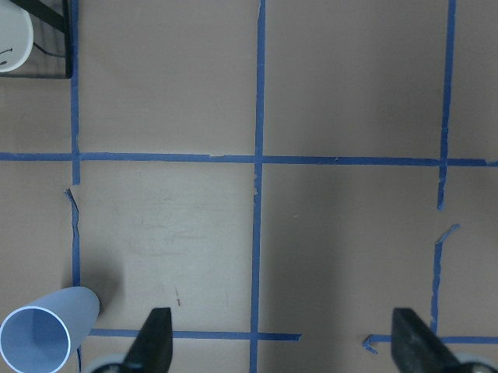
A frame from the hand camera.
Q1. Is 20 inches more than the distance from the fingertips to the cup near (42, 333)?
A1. Yes.

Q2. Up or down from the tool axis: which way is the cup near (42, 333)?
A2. Down.

